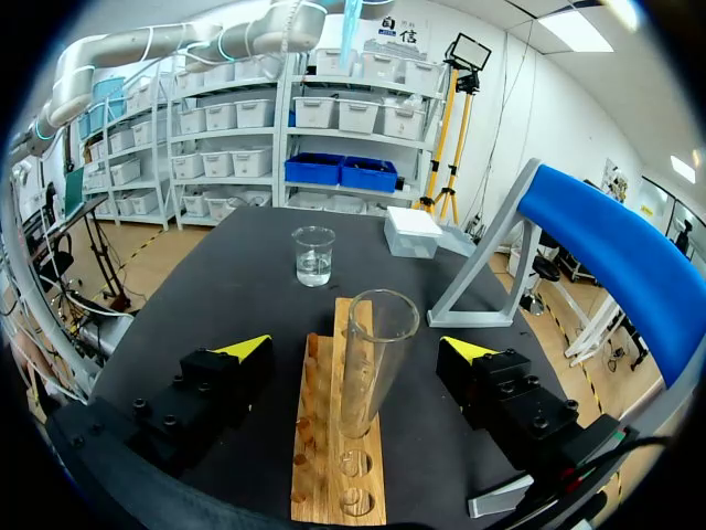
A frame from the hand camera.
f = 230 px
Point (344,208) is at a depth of 200.7 cm.
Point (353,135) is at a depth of 148.5 cm.
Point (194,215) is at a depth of 191.2 cm.
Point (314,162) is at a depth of 196.4 cm.
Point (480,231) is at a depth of 242.9 cm.
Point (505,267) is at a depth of 208.6 cm.
